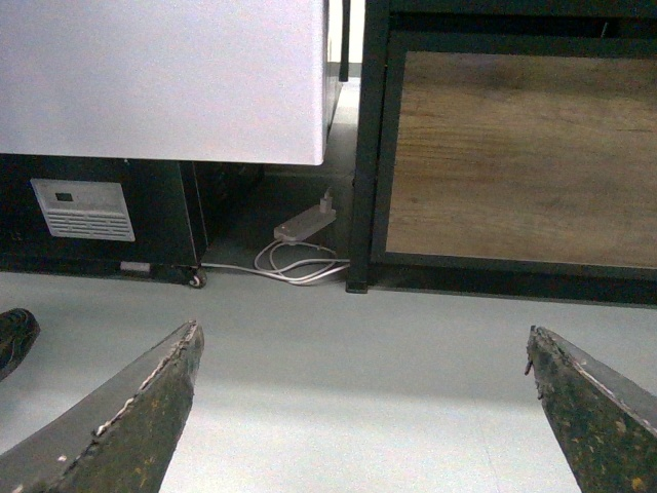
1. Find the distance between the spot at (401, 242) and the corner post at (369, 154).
8.4 in
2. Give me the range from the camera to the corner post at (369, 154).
31.6 in
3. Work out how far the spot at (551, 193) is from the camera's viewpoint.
32.0 in
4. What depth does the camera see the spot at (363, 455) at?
26.1 in
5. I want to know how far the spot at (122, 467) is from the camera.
2.7 in
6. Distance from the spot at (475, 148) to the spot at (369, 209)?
9.4 in
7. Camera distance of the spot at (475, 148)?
30.8 in
